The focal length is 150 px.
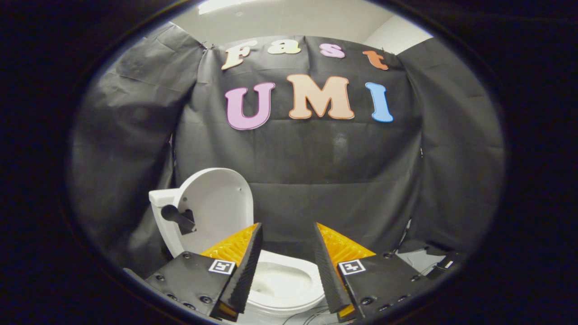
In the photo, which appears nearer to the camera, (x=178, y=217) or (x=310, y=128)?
(x=178, y=217)

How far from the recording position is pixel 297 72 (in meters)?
0.671

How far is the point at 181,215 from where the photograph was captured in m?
0.241

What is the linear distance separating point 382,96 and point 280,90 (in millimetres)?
601

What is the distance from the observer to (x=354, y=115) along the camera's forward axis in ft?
2.254

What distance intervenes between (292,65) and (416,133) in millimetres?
905

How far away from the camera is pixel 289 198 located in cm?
75.8

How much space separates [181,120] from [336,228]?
122.2cm

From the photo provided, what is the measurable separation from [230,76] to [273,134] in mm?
575

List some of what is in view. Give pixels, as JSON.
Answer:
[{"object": "white tank", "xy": [159, 198]}, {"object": "white toilet bowl", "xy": [282, 282]}, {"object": "toilet lid", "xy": [219, 202]}]

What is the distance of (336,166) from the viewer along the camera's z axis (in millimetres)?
730

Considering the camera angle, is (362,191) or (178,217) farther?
(362,191)

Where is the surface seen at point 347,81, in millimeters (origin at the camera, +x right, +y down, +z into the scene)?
(312, -561, 655)

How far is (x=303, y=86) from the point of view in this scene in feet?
2.223

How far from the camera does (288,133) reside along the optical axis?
73.2 centimetres

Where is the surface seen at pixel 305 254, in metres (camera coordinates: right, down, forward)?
(0.081, 0.603, 0.754)

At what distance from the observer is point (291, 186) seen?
29.72 inches
